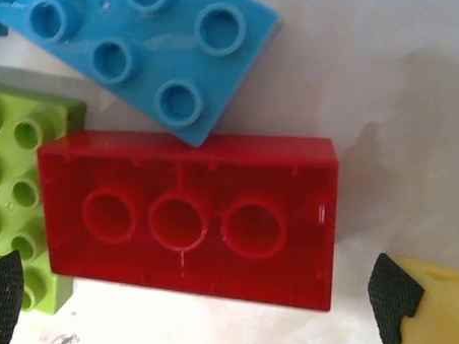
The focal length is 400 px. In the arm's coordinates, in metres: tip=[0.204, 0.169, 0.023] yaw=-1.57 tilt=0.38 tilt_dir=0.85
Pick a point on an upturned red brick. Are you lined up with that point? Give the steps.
Upturned red brick: pixel (187, 217)
Going straight down, the gripper lands at: (194, 275)
Error right in the image: about -0.002 m
Error up in the image: about 0.014 m
Image right, in the arm's axes = (cos(yaw), sin(yaw)) = (cos(-1.57), sin(-1.57)) = (0.001, -1.000)
Image up, in the arm's axes = (-sin(yaw), cos(yaw)) = (1.000, 0.001)
Move = error right * image right + error up * image up = -0.002 * (0.001, -1.000) + 0.014 * (1.000, 0.001) = (0.014, 0.002) m
New position = tip + move = (0.204, 0.169) + (0.014, 0.002) = (0.218, 0.171) m
Length of the move = sqrt(0.014^2 + 0.002^2) = 0.014 m
Lined up (within 0.02 m)? 0.014 < 0.02, so yes
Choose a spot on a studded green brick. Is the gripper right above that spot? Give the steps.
Studded green brick: pixel (4, 192)
Going straight down, the gripper lands at: (194, 275)
Error right in the image: about -0.056 m
Error up in the image: about 0.013 m
Image right, in the arm's axes = (cos(yaw), sin(yaw)) = (cos(-1.57), sin(-1.57)) = (0.001, -1.000)
Image up, in the arm's axes = (-sin(yaw), cos(yaw)) = (1.000, 0.001)
Move = error right * image right + error up * image up = -0.056 * (0.001, -1.000) + 0.013 * (1.000, 0.001) = (0.013, 0.056) m
New position = tip + move = (0.204, 0.169) + (0.013, 0.056) = (0.217, 0.225) m
Length of the move = sqrt(0.013^2 + 0.056^2) = 0.057 m
Lined up (within 0.02 m)? 0.057 >= 0.02, so no
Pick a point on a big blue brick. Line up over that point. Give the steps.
Big blue brick: pixel (126, 9)
Going straight down, the gripper lands at: (194, 275)
Error right in the image: about -0.014 m
Error up in the image: about 0.060 m
Image right, in the arm's axes = (cos(yaw), sin(yaw)) = (cos(-1.57), sin(-1.57)) = (0.001, -1.000)
Image up, in the arm's axes = (-sin(yaw), cos(yaw)) = (1.000, 0.001)
Move = error right * image right + error up * image up = -0.014 * (0.001, -1.000) + 0.060 * (1.000, 0.001) = (0.060, 0.014) m
New position = tip + move = (0.204, 0.169) + (0.060, 0.014) = (0.264, 0.183) m
Length of the move = sqrt(0.060^2 + 0.014^2) = 0.062 m
Lined up before the move (within 0.02 m)? 0.062 >= 0.02, so no
